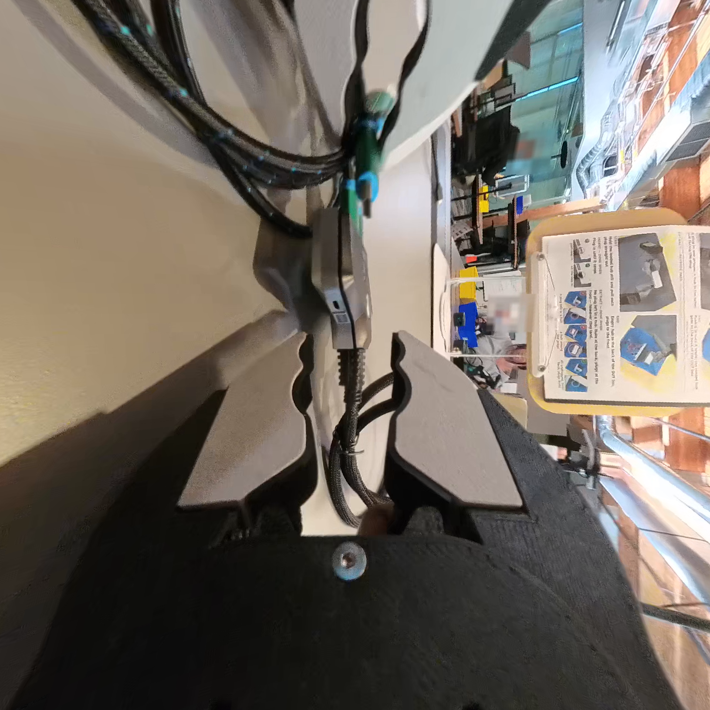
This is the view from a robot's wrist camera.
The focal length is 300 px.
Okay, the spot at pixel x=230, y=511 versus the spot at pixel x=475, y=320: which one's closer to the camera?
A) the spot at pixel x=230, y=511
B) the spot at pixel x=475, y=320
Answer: A
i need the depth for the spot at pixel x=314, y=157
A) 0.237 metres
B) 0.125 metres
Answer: B
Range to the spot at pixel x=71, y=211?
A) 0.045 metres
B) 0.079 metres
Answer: B
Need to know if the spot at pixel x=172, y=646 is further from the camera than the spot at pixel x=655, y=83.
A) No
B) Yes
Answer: A
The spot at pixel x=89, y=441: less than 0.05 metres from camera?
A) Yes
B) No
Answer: B
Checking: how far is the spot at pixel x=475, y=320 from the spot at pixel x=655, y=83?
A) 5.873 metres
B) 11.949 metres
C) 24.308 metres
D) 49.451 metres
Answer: A
